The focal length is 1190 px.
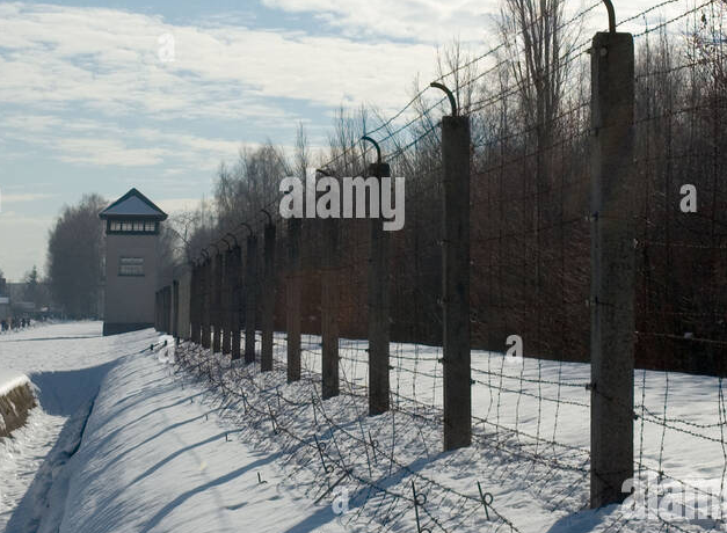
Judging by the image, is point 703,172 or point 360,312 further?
point 360,312

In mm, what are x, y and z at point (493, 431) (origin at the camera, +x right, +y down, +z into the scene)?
(1121, 1428, 10296)

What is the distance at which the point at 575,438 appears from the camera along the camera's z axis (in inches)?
383

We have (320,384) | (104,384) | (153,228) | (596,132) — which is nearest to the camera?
(596,132)

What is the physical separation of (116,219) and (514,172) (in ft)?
144

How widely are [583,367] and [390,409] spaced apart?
15.9 ft

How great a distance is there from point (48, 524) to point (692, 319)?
9021 millimetres

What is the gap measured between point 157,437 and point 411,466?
6871 millimetres

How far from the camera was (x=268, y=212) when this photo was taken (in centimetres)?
1894

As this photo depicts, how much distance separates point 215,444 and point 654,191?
32.0 ft

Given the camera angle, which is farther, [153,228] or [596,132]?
[153,228]

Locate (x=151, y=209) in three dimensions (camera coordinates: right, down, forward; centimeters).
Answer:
(-1224, -331, 6813)

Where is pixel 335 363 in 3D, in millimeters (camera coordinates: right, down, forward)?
(-350, 1206, 14799)

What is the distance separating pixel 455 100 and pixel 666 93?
1449 cm

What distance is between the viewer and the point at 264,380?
62.8 ft

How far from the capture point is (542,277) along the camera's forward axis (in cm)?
2130

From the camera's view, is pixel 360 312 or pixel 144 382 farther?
pixel 360 312

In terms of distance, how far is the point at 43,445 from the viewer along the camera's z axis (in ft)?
74.8

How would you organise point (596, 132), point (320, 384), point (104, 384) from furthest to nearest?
point (104, 384) > point (320, 384) > point (596, 132)

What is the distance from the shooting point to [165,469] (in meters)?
12.3

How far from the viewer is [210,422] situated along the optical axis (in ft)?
52.1

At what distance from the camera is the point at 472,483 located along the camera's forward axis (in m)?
8.27

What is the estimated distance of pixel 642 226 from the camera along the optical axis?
19.3m
